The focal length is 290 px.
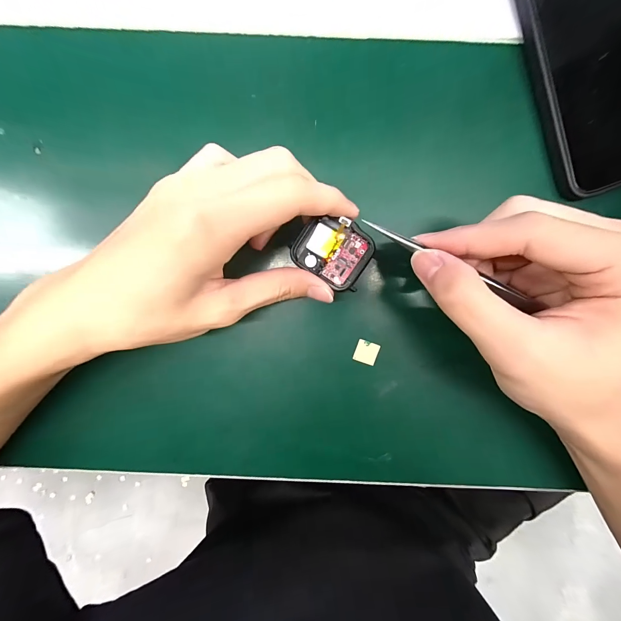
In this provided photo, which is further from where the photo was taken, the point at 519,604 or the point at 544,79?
the point at 519,604

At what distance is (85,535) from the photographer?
1.01 metres

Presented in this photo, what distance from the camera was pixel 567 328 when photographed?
12.5cm

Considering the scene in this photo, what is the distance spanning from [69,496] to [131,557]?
0.32 m

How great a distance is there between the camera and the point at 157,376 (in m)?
0.21

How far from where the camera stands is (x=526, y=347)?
123mm

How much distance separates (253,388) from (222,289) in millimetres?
89

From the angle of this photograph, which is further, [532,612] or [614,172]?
[532,612]

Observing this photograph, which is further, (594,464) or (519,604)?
(519,604)

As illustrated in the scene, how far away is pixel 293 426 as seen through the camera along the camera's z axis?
0.21 metres

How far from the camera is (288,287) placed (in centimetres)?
16.3

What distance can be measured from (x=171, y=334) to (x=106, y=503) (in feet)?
4.28

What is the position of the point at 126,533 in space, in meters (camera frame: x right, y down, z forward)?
(-0.637, 0.769, 0.992)

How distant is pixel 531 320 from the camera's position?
0.13 metres

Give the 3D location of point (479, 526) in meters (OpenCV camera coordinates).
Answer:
(0.239, 0.304, 0.405)

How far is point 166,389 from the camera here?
8.43 inches

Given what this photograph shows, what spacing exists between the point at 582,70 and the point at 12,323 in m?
0.39

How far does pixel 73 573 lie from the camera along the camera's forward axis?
1.05 metres

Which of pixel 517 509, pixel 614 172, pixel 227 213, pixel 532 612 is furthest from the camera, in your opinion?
pixel 532 612

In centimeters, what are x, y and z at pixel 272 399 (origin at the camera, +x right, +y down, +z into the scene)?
(-2.8, 6.5, 21.0)

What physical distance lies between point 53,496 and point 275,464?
4.444 ft

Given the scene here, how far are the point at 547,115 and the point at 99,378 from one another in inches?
13.38

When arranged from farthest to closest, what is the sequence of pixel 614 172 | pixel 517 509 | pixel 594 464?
pixel 517 509, pixel 614 172, pixel 594 464
